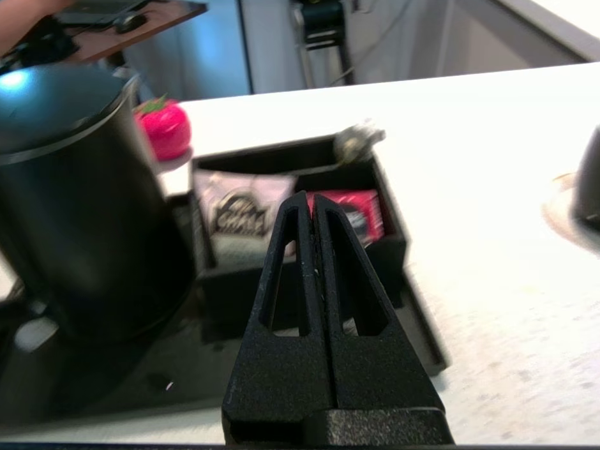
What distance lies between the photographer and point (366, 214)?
14.33 inches

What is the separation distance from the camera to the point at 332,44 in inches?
55.21

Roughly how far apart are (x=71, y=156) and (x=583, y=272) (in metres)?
0.412

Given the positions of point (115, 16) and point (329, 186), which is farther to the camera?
point (115, 16)

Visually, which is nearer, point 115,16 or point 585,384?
point 585,384

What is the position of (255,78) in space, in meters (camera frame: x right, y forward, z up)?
(-0.201, 1.852, 0.658)

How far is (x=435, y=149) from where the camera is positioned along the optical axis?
49.7 centimetres

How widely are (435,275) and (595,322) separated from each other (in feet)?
0.406

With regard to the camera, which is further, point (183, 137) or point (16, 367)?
point (183, 137)

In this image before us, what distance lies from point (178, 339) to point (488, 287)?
26.7cm

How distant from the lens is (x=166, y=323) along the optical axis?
34.5cm

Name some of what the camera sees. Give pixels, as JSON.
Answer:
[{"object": "black box", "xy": [299, 185]}]

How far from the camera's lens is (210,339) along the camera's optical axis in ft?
1.091

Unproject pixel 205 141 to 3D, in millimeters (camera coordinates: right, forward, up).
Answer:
(-125, 537, 109)

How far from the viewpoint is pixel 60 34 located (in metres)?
1.003

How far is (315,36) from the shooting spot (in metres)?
1.375

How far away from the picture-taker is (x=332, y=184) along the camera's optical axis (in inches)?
14.91

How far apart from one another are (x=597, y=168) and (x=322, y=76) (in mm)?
1227
